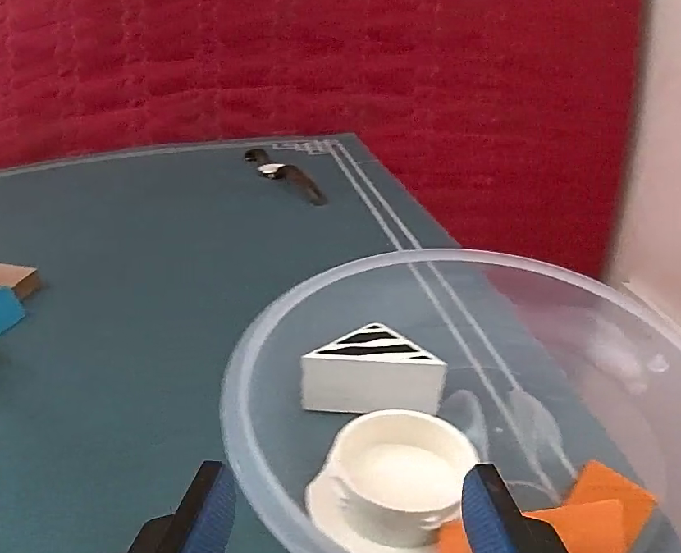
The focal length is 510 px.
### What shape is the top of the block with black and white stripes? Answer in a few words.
A triangle

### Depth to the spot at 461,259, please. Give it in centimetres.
28.7 centimeters.

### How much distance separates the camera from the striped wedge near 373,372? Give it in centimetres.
20.7 centimeters.

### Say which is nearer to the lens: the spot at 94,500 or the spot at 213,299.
The spot at 94,500.

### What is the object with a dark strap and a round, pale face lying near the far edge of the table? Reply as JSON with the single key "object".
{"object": "wristwatch"}

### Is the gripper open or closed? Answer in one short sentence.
The gripper is open.

